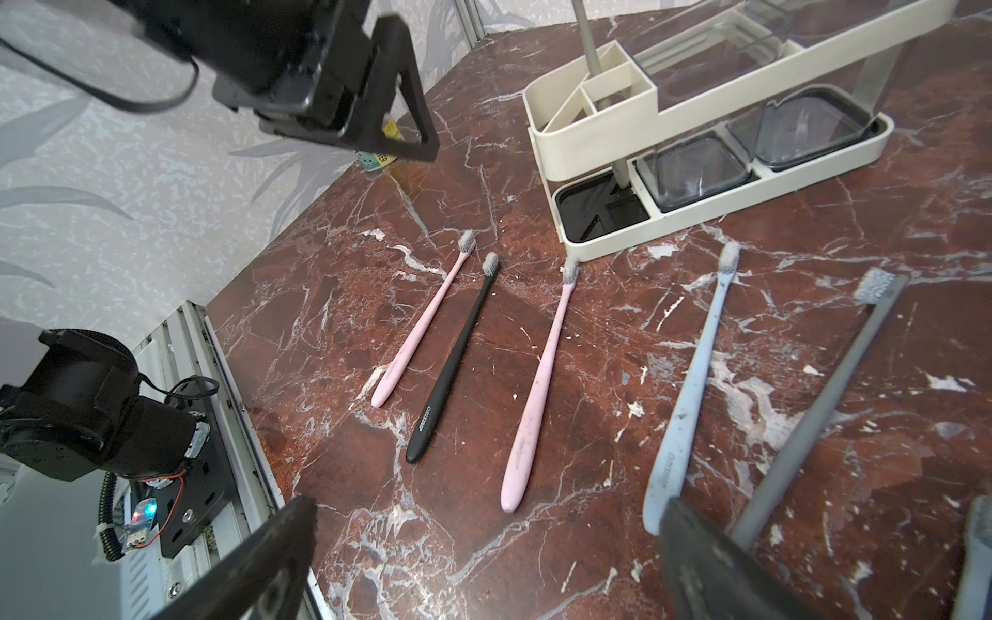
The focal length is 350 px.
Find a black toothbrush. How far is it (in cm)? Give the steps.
Pixel: (429, 418)
Opposite edges: (410, 463), (497, 255)
Apparent size = sqrt((497 - 410)^2 + (463 - 255)^2) = 225 px
Actual size ≈ 18.2 cm
Depth = focal length * actual size / apparent size = 350 * 18.2 / 225 = 28.3 cm
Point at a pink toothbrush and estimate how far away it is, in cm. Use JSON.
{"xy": [466, 242], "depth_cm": 36.0}
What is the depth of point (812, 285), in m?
0.22
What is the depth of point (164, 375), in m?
0.48
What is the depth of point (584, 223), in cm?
30.5
